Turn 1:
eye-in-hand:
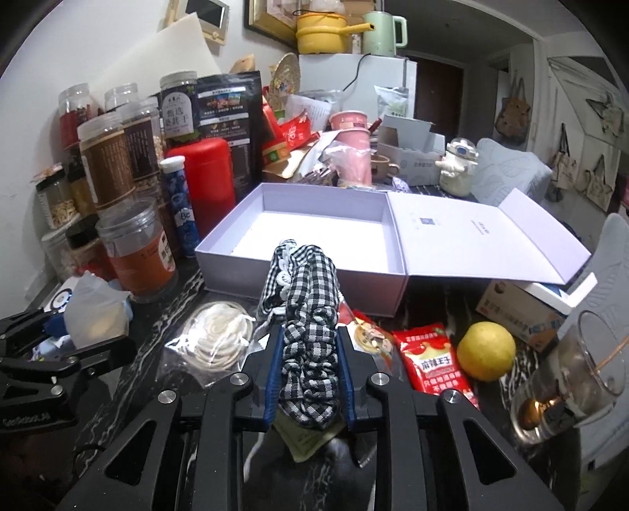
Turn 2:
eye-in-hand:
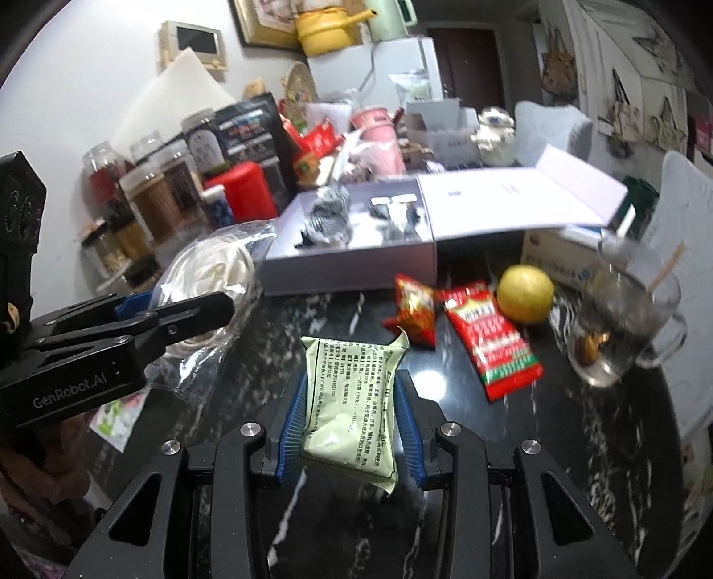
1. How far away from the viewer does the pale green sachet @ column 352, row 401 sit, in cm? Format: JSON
{"value_cm": 11.1}
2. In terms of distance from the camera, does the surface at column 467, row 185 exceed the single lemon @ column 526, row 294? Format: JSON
{"value": true}
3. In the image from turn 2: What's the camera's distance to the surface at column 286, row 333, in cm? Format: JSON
{"value_cm": 30.0}
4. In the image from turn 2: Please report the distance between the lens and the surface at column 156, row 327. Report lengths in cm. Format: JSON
{"value_cm": 9.4}
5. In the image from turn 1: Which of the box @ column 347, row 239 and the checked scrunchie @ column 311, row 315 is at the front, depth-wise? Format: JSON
{"value": "checked scrunchie"}
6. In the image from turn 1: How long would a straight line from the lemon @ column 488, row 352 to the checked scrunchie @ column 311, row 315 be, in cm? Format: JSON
{"value_cm": 16.3}
